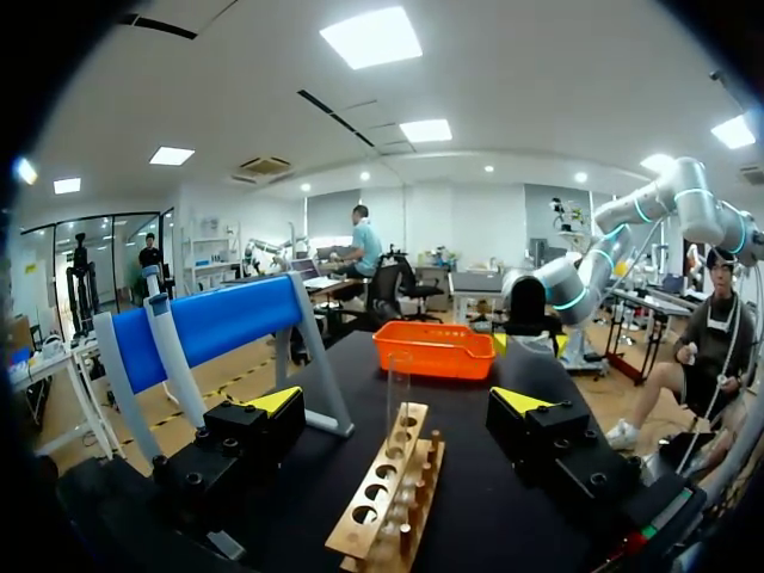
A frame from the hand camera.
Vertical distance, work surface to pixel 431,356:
2 inches
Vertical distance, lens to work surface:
12 inches
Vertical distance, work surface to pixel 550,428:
10 inches
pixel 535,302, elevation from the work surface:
8 inches
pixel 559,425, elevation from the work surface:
10 inches
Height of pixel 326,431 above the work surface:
0 inches
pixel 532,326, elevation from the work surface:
7 inches
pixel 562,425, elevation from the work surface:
10 inches
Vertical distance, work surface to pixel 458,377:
0 inches
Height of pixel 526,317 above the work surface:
7 inches
